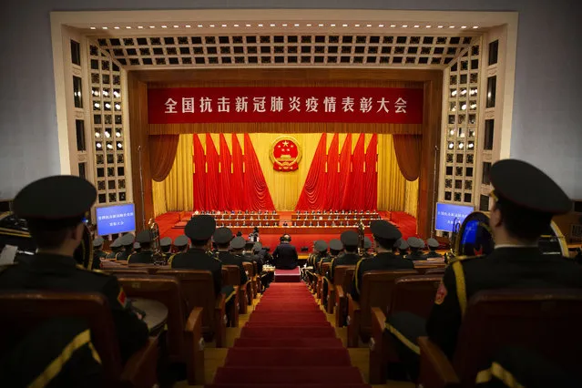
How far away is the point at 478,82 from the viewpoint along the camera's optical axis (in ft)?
31.2

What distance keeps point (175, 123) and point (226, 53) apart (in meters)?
2.47

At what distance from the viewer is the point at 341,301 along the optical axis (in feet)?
12.2

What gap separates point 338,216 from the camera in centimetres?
1465

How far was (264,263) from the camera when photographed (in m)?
9.51

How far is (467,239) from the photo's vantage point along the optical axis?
2824mm

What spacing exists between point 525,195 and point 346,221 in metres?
12.8

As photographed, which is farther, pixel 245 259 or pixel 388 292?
pixel 245 259

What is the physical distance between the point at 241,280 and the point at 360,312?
1.66 m

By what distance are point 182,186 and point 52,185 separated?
1596 centimetres

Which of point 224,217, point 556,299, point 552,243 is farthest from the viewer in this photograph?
point 224,217

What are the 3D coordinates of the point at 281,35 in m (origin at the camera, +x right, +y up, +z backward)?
(-0.22, 3.83, -9.33)

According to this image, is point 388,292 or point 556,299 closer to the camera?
point 556,299

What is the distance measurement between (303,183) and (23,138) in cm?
1068

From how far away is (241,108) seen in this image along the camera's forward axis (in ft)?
35.0

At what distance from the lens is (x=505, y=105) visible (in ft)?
28.8

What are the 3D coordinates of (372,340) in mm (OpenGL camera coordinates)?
(491, -886, -2334)

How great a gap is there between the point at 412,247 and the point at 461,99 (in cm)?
582

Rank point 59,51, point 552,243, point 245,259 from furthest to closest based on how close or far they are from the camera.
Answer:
point 59,51 > point 245,259 > point 552,243

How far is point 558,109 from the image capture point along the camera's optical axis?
8.71 meters

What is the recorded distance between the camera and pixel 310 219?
46.1ft

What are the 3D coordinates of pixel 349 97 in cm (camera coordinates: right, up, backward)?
(161, 265, -1063)
